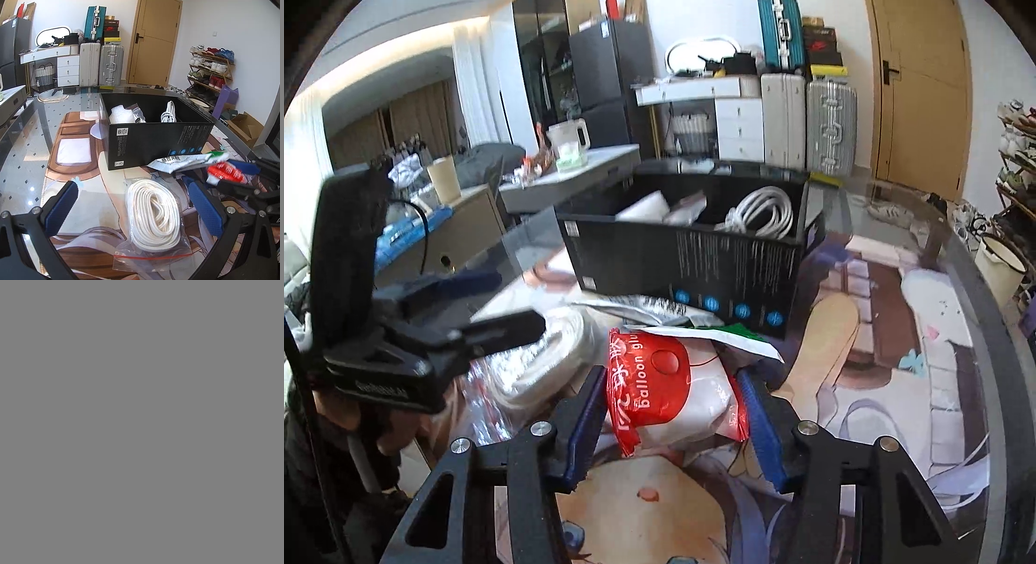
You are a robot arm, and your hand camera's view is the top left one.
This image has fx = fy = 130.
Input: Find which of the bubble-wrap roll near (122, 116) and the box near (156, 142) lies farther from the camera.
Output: bubble-wrap roll
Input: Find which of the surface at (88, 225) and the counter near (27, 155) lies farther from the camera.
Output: counter near (27, 155)
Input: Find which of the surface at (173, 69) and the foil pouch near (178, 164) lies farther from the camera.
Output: surface at (173, 69)
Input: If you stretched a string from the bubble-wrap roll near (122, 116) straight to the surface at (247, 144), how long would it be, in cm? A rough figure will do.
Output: 129
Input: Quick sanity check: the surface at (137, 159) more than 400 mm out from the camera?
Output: no
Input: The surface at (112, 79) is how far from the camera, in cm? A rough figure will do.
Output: 185
